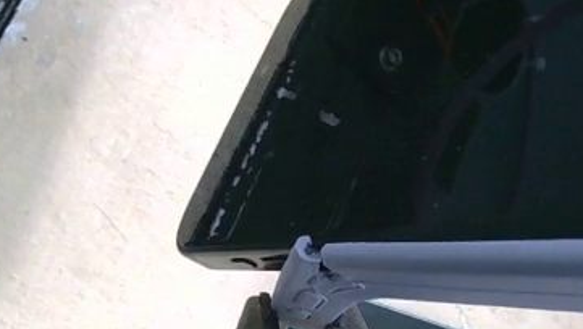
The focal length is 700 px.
1. I want to know how far the surface at (133, 247) is from the camera. Give it in centimetres. Tell me briefly.
28.5 cm from the camera.
2. I want to know how far the surface at (139, 245) is from the camera. Give it in centimetres. Tell me briefly.
28.6 cm from the camera.
3. I want to know how far the surface at (396, 316) is from the camera. Give it in centimetres. Tell me briefly.
30.9 cm from the camera.
4. I want to know how far the surface at (36, 200) is from the camera. Give it in centimetres. Tell me briefly.
27.6 cm from the camera.
5. I want to know how far the surface at (100, 258) is from the camera. Give it in centimetres. Tell me briefly.
27.9 cm from the camera.
6. I want to know how far the surface at (259, 12) is from the camera. Give it in centimetres. Tell me briefly.
33.4 cm from the camera.
7. Give me the range from the camera to the surface at (545, 321). Give it in centimetres. Tell me briefly.
Its depth is about 34.9 cm.
